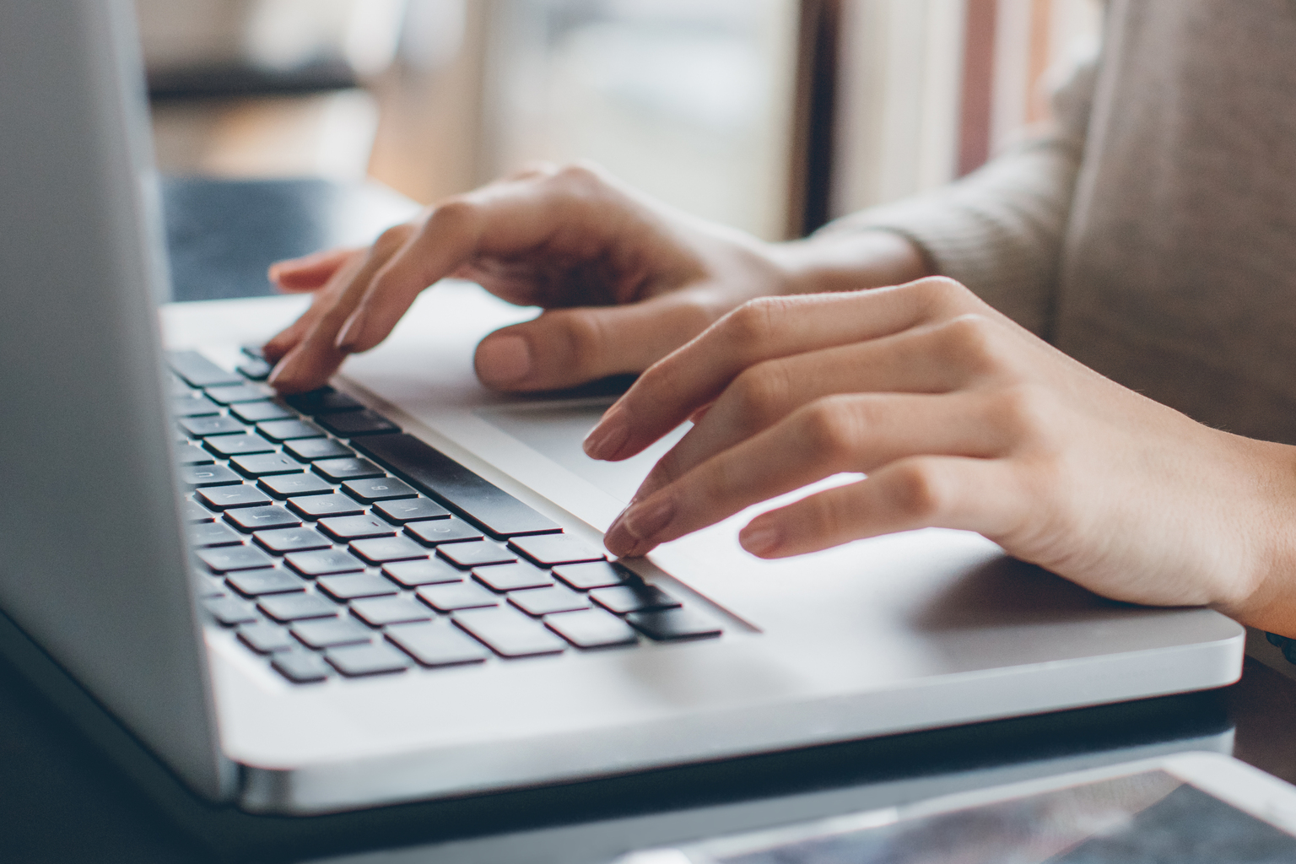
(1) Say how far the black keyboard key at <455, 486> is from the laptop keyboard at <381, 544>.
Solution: approximately 5.4 cm
